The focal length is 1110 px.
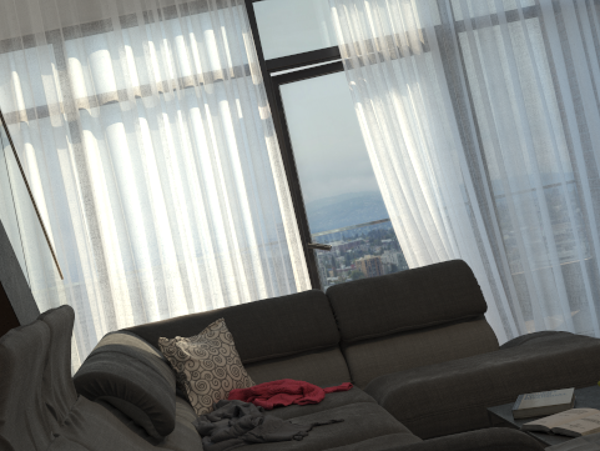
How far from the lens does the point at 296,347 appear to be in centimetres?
479

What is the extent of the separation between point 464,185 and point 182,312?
5.91 feet

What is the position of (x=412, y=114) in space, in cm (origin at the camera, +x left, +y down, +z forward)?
(-65, -65, 650)

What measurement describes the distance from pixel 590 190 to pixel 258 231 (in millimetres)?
1996

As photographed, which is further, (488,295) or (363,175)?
(363,175)

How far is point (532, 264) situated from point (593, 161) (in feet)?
2.31

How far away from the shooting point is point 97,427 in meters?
2.99

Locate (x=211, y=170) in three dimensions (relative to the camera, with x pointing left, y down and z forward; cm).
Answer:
(52, -32, 653)

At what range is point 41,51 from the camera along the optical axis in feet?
20.7

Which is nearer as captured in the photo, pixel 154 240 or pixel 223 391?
pixel 223 391

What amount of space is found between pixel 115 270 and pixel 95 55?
50.6 inches

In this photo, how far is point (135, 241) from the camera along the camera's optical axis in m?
6.47

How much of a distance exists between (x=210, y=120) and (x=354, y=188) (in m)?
1.03

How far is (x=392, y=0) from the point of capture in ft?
21.4

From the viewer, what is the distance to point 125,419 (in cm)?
339

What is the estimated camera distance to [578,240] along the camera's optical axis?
661 cm

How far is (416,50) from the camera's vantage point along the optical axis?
653 centimetres

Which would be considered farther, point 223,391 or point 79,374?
point 223,391

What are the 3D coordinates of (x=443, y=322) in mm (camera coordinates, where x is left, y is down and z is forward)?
(-615, 419, 4921)

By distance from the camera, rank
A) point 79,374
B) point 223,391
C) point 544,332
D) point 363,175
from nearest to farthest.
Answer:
1. point 79,374
2. point 223,391
3. point 544,332
4. point 363,175

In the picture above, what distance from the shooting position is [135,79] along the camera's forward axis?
256 inches

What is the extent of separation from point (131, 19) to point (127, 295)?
161 cm

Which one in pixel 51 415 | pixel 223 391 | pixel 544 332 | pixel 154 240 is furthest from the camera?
pixel 154 240
